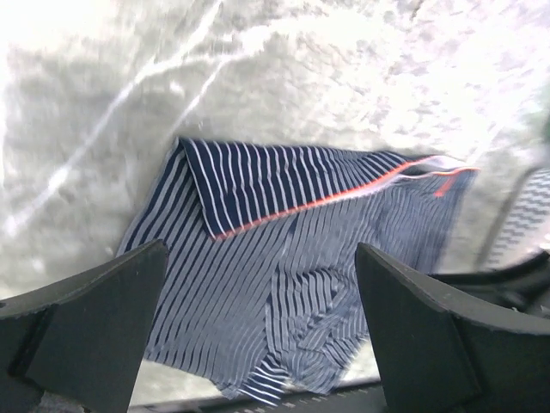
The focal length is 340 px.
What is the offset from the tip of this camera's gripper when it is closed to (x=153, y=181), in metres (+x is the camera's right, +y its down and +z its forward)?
(-0.063, -0.033, 0.042)

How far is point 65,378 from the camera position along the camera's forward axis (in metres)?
0.08

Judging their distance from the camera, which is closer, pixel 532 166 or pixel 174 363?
pixel 174 363

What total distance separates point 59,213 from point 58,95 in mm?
59

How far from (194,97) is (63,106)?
6.4cm

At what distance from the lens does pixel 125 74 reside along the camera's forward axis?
16.6 cm

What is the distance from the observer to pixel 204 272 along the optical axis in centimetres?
23.1

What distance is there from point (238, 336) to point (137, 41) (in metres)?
0.22

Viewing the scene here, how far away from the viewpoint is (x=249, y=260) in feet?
0.81

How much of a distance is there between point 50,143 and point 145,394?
18.7 cm

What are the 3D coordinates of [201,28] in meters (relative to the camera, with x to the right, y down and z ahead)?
(-0.038, -0.095, 0.177)

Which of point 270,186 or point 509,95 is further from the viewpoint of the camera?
point 509,95

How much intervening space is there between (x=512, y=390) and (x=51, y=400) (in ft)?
0.31

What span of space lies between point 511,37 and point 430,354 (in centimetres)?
37.2

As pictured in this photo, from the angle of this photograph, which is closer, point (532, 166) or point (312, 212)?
point (312, 212)

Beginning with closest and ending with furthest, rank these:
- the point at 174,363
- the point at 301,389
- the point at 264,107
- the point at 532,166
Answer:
the point at 264,107, the point at 174,363, the point at 301,389, the point at 532,166

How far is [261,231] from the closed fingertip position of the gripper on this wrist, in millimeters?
95

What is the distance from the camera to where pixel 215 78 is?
0.19 metres

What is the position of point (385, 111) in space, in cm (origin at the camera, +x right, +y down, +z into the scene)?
(8.9, -7.8, 26.8)

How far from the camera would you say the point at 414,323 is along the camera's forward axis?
87 millimetres

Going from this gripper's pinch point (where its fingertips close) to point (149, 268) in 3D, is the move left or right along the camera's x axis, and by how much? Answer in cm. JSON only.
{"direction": "left", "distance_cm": 4.2}

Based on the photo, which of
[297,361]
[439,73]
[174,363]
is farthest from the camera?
[297,361]

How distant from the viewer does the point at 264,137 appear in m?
0.22

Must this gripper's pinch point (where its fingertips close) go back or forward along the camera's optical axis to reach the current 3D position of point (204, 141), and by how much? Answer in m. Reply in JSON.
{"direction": "forward", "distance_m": 0.047}

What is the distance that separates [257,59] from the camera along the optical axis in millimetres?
199

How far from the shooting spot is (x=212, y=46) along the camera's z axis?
0.600 ft

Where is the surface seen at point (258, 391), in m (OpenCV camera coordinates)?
(-0.014, 0.161, 0.294)
